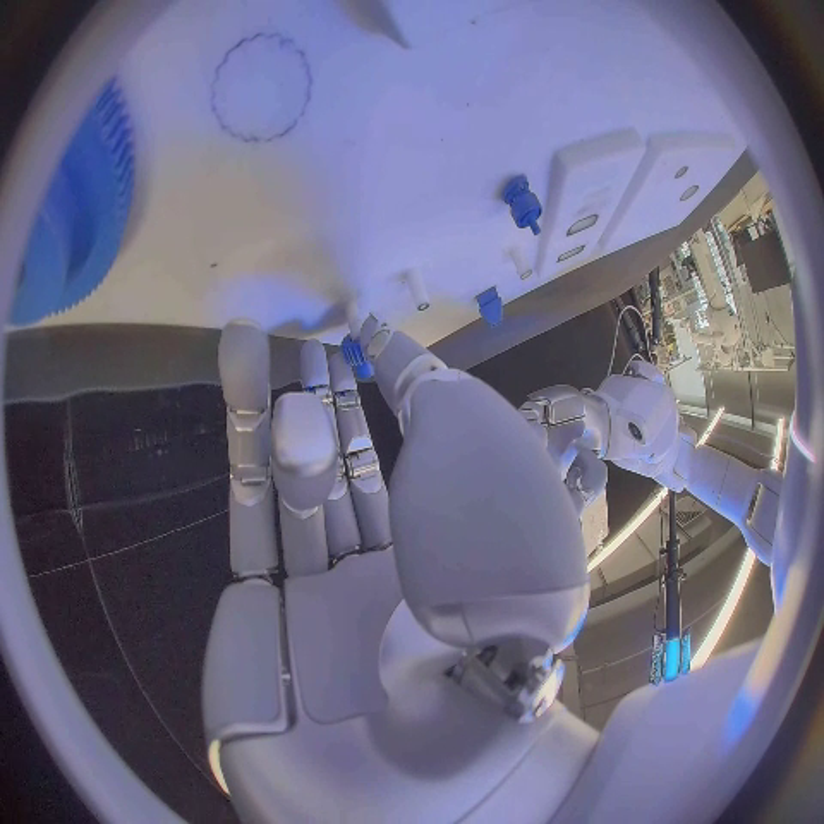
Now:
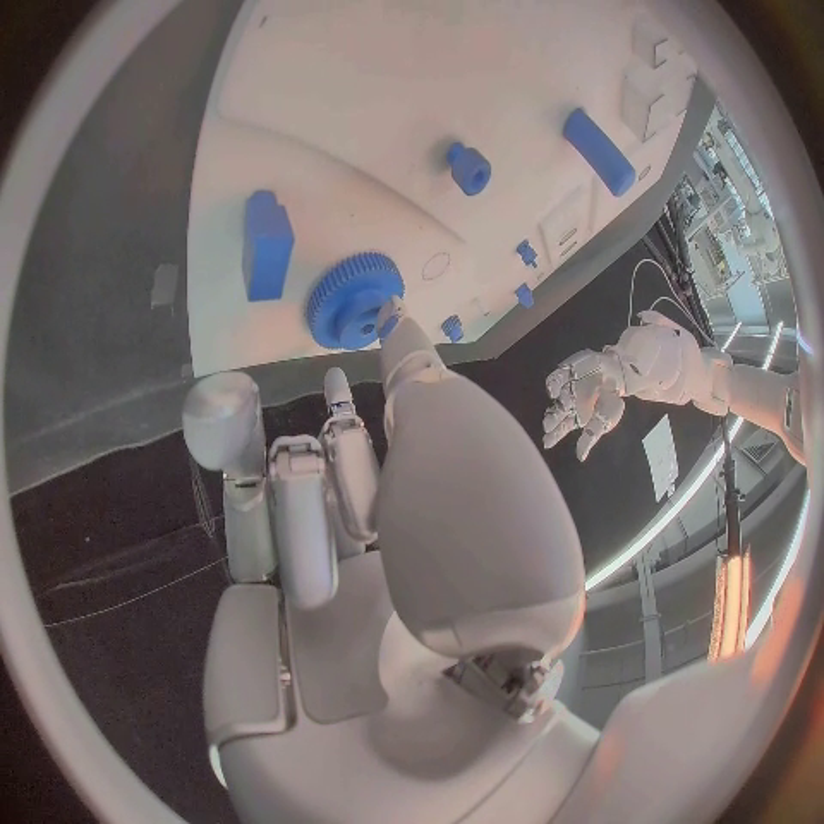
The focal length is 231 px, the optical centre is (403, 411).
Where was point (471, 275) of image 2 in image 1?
[395, 198]
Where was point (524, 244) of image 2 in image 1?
[521, 184]
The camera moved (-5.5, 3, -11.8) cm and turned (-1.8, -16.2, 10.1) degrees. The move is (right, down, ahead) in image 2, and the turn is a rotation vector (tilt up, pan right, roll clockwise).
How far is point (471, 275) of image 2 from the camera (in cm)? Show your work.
Same point in image 1: (395, 198)
Lens distortion: too large to triangulate
Depth by eye ~ 19.1 cm
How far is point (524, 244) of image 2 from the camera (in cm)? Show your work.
Same point in image 1: (521, 184)
Lens distortion: too large to triangulate
Depth by eye ~ 17.7 cm
